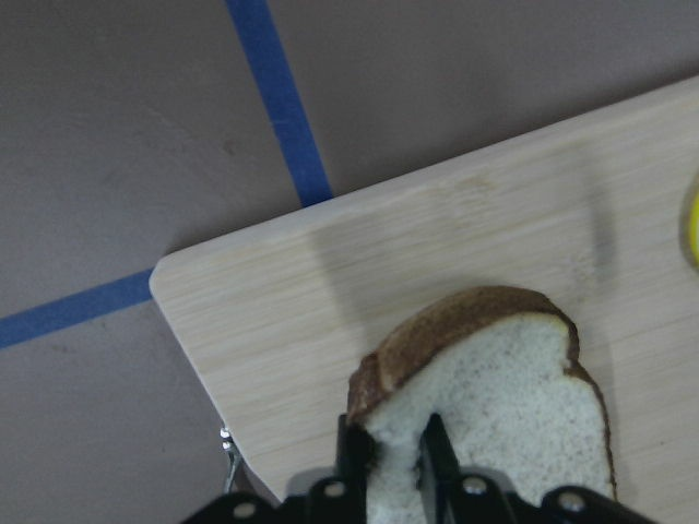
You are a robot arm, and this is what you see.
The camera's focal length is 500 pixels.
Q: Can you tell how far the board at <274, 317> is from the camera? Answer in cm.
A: 15.3 cm.
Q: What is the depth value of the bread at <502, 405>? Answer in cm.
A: 15.0 cm.
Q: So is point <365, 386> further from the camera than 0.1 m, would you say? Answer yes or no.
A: Yes.
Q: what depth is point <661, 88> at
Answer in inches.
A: 5.8 in.
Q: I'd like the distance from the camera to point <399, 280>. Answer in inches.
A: 6.0 in.
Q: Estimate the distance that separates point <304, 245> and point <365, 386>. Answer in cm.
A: 4.4 cm.
